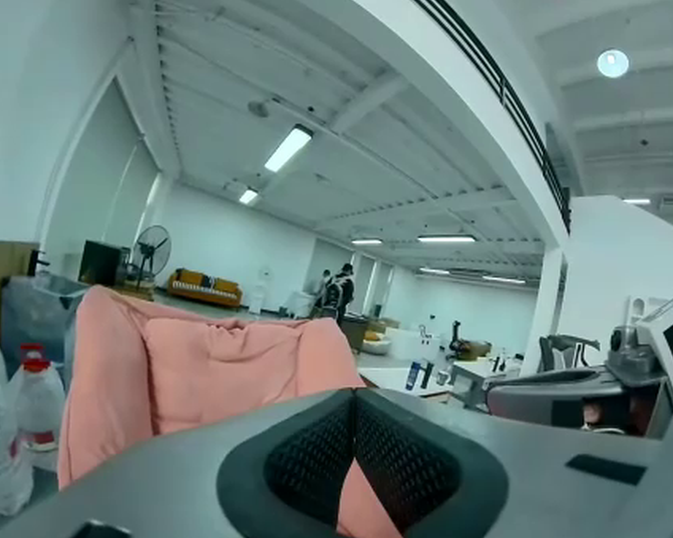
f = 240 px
* **point-to-point distance the point at (426, 281)–the chair @ (207, 372):** 6.3 m.
* **the chair @ (207, 372) depth:** 0.4 m.
* **the point at (345, 199) to the point at (443, 96) dist:** 3.3 m.
